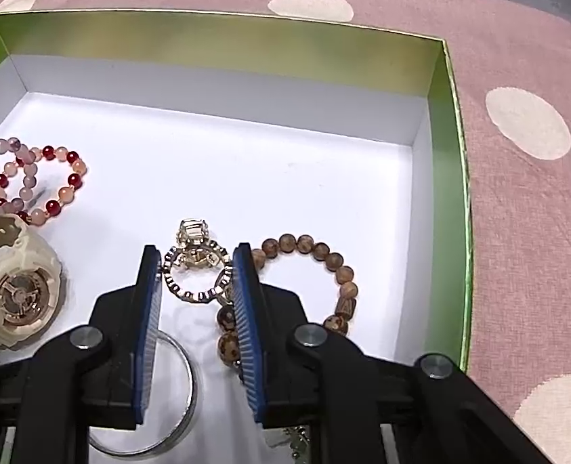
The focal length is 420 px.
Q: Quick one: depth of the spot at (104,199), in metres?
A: 0.21 m
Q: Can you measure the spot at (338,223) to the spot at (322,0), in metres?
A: 0.22 m
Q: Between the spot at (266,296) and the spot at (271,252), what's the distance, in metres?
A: 0.09 m
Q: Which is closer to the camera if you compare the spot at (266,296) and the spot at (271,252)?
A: the spot at (266,296)
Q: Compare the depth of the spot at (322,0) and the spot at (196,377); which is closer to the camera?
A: the spot at (196,377)
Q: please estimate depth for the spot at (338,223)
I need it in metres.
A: 0.21 m
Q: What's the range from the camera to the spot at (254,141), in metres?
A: 0.23 m
